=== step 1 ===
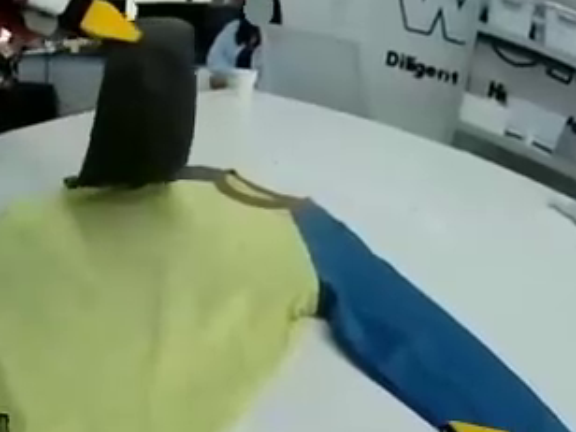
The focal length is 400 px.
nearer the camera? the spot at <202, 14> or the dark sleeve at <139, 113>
the dark sleeve at <139, 113>
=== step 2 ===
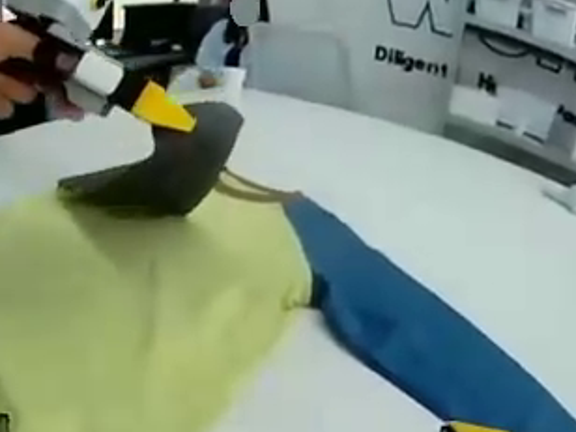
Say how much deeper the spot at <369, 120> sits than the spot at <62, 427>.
90.8 cm
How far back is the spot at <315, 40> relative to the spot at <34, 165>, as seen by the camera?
92.6 cm
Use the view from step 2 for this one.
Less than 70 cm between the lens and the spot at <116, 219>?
yes
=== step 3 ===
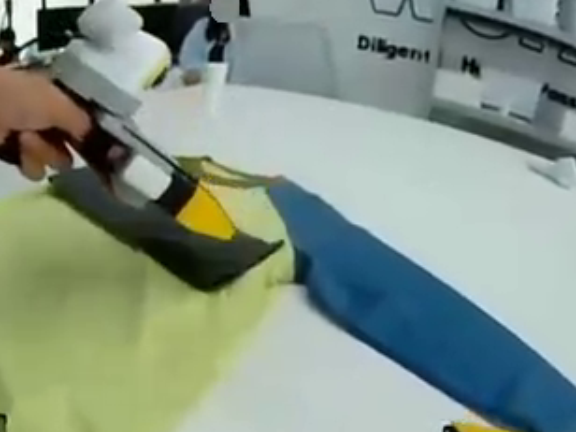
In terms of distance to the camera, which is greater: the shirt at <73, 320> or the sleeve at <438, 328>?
the sleeve
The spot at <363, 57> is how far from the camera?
258.2 cm
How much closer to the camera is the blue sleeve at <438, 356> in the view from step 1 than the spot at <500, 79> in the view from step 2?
195.6 cm
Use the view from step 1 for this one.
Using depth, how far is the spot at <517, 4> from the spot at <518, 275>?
190.8 cm
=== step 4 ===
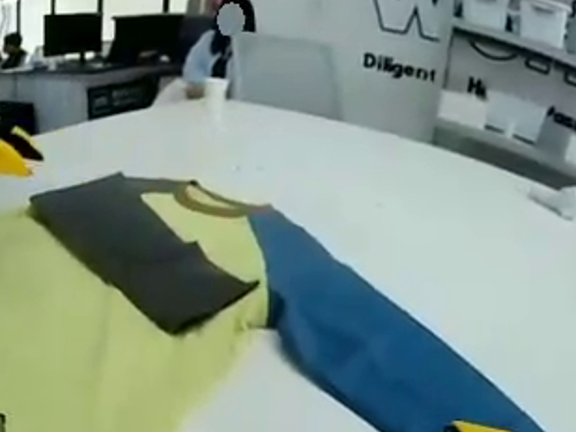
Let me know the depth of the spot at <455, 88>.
238.7 cm
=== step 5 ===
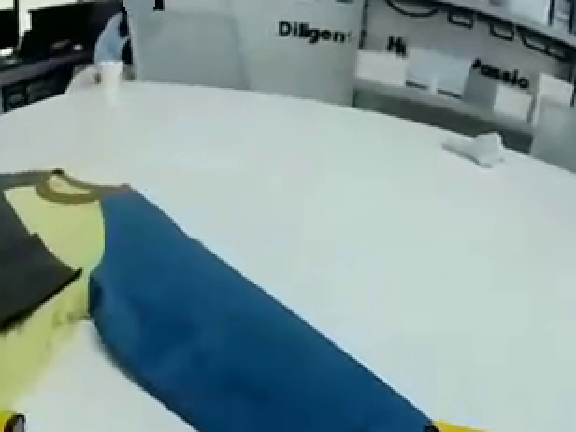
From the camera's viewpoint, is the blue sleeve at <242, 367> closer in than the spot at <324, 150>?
yes
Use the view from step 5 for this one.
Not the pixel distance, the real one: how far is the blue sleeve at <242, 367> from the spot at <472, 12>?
247.0 cm
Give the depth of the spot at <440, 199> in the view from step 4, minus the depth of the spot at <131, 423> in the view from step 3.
47.3 cm
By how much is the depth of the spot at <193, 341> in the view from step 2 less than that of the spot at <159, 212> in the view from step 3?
13.2 cm
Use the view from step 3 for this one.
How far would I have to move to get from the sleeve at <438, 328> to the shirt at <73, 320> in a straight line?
28.0 cm
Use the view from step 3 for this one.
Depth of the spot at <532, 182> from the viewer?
71.5 cm
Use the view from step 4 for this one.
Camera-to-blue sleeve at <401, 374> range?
27.4 cm
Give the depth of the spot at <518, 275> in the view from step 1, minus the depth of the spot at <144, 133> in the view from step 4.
-32.9 cm
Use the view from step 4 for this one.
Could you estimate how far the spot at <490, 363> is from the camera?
29.7 cm
